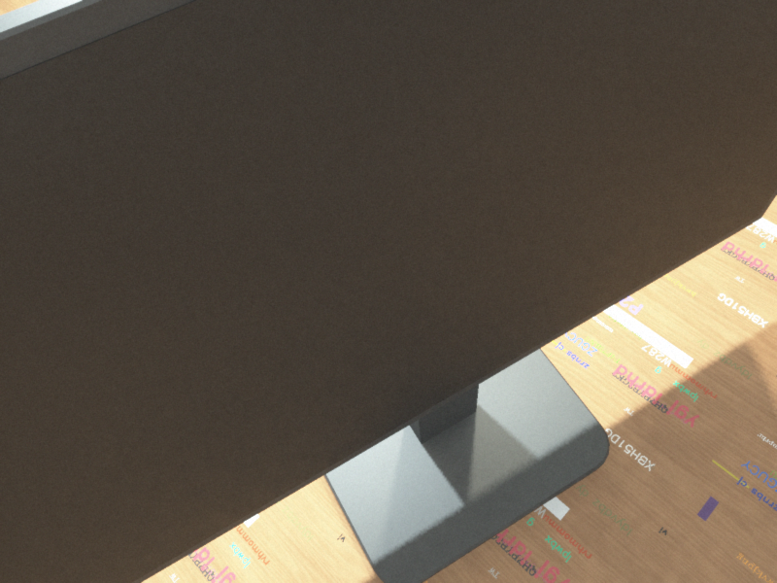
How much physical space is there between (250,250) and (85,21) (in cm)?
9.9

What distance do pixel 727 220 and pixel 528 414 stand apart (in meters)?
0.22

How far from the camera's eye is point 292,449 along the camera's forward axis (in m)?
0.39

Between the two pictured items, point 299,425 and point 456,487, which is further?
point 456,487

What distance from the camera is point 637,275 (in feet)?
1.55

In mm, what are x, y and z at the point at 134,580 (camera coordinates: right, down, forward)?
(-161, 183, 413)

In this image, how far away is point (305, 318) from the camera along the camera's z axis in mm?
284

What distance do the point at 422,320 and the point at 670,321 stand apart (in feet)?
1.14

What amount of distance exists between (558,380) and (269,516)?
27.0cm

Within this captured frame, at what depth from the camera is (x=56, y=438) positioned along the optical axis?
0.26 metres

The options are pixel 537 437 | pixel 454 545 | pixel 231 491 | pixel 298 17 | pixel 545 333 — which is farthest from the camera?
pixel 537 437

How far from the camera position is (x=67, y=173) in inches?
6.71

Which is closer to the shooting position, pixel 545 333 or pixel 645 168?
pixel 645 168

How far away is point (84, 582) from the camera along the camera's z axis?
1.232 ft

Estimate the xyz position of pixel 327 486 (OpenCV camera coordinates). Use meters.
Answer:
(-0.051, 0.163, 0.545)

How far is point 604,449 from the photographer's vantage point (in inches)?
20.95

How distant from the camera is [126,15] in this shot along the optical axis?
0.15 m

